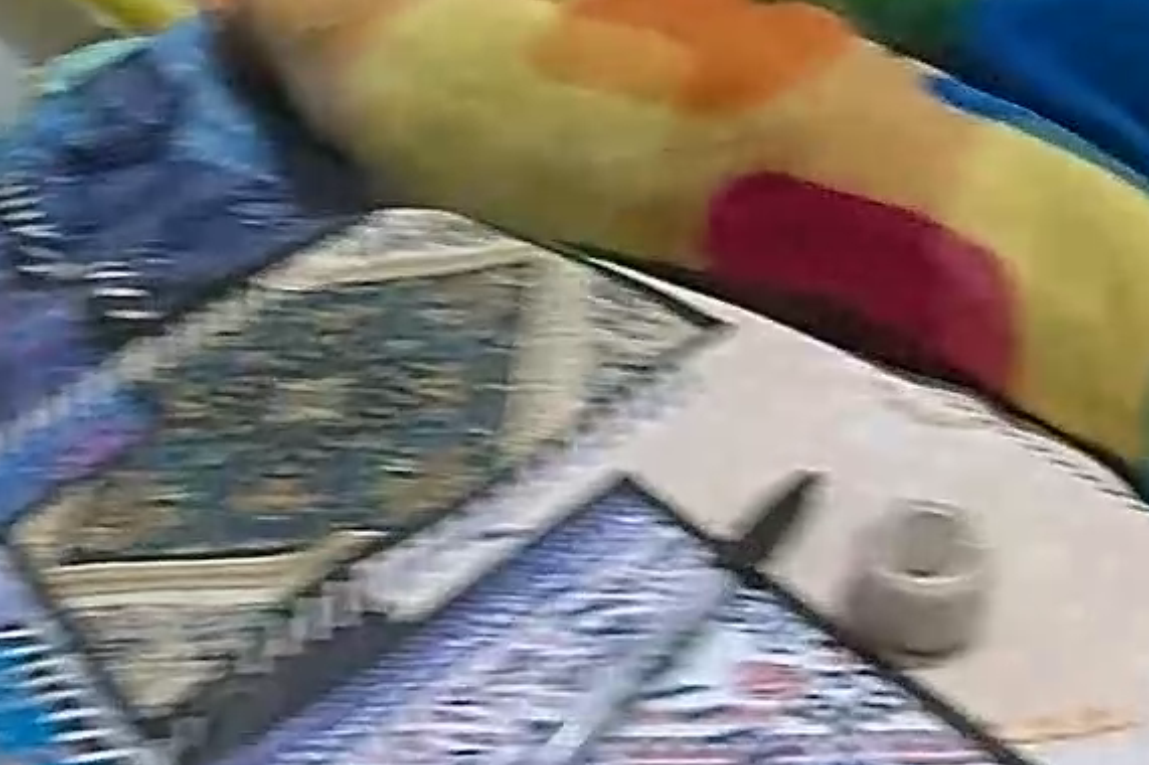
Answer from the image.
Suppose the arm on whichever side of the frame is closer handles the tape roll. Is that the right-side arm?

Yes

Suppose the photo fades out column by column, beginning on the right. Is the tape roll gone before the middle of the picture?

Yes

